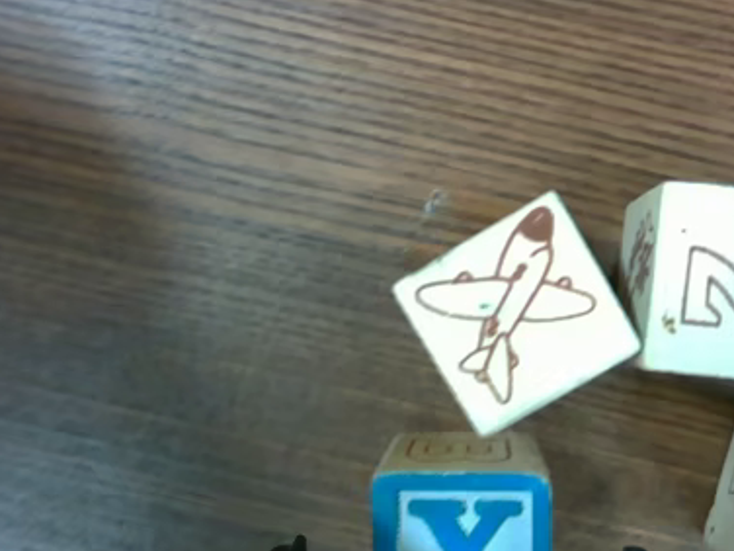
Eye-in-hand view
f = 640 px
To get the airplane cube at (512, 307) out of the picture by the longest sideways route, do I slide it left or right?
left
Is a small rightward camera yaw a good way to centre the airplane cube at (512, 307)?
yes
